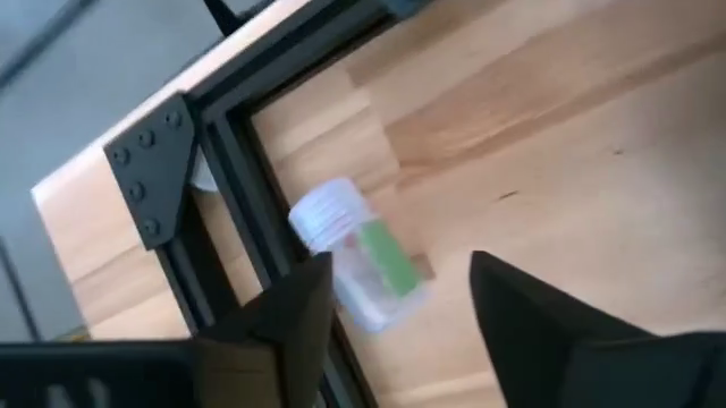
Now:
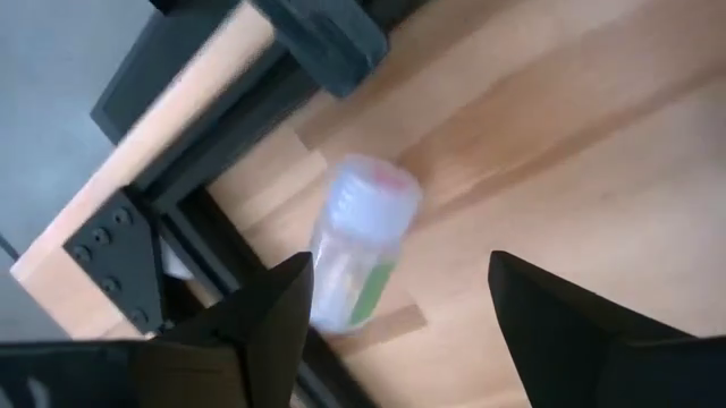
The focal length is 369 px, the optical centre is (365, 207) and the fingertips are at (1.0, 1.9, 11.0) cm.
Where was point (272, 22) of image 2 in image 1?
out of view
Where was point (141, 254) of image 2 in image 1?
[176, 161]
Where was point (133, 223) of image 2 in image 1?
[180, 125]
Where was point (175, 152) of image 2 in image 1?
[232, 69]
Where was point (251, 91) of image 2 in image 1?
[328, 6]
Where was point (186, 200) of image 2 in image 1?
[234, 111]
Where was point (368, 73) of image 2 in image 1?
[432, 1]
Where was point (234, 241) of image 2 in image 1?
[264, 168]
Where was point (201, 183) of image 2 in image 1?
[252, 96]
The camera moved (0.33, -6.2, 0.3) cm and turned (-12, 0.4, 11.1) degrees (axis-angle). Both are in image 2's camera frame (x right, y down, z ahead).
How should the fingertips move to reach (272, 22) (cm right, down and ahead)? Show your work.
In image 1: out of view, so can't triangulate
Depth ≈ 10.3 cm
Right of the camera = (x - centre x) * depth / focal length = (272 - 365) * 10.3 / 369 = -2.6 cm
Down from the camera = (y - centre y) * depth / focal length = (22 - 207) * 10.3 / 369 = -5.2 cm
From the fingertips = (right, down, depth) - fingertips = (-2.6, -5.2, 10.3) - (1.0, 1.9, 11.0) = (-3.6, -7.1, -0.7) cm
Between the fingers? no
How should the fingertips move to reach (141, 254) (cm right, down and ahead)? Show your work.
In image 1: (176, 161)
Lens distortion: small
With the camera's turn undone = (176, 161) rotated by (12, -0.4, -11.1) degrees = (152, 120)
Shift in y = 120 - 254 = -134 px
Pixels from centre = 120 - 207 = -87 px
Depth = (focal length * move down - pixels from centre * move ahead) / shift = (369 * (-6.2) - (-87) * 0.3) / (-134) = (-2287.8 - (-26.1)) / (-134) = -2261.7 / (-134) = 16.9 cm
Right of the camera = (x - centre x) * depth / focal length = (141 - 365) * 16.9 / 369 = -10.3 cm
Down from the camera = (y - centre y) * depth / focal length = (254 - 207) * 16.9 / 369 = 2.2 cm
From the fingertips = (right, down, depth) - fingertips = (-10.3, 2.2, 16.9) - (1.0, 1.9, 11.0) = (-11.3, 0.3, 5.9) cm
Between the fingers? no
